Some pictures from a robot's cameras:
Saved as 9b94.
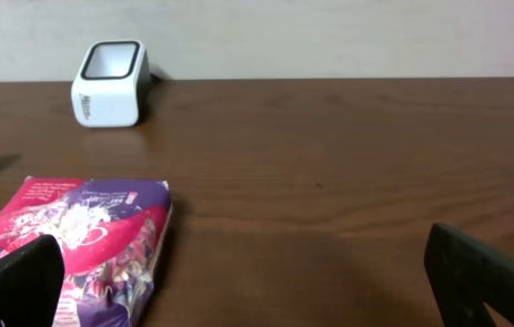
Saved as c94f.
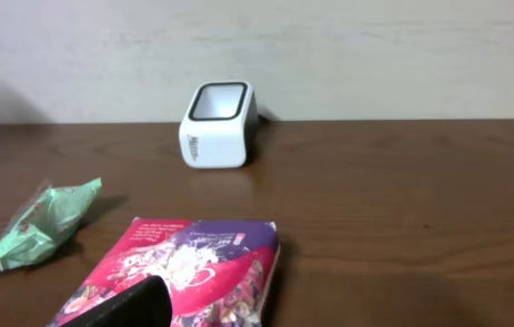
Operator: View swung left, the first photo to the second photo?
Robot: Yes
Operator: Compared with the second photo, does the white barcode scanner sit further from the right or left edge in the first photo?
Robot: Right
